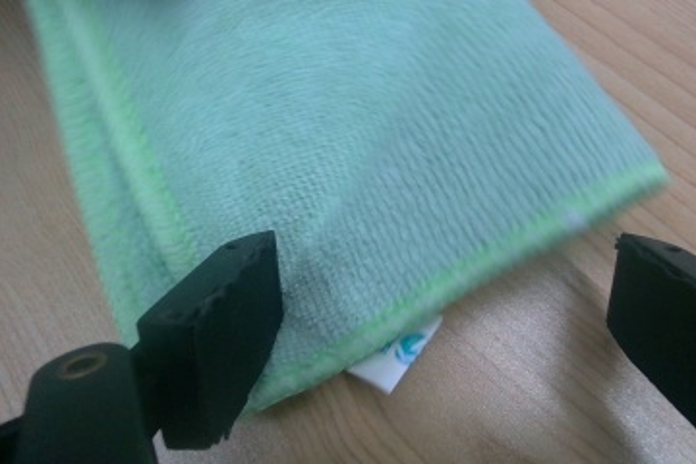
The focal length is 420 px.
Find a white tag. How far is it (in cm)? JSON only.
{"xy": [383, 370], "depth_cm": 9.5}
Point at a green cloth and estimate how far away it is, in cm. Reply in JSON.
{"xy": [393, 130], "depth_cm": 10.4}
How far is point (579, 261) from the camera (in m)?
0.11
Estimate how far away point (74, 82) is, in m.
0.13
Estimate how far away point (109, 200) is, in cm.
10.6
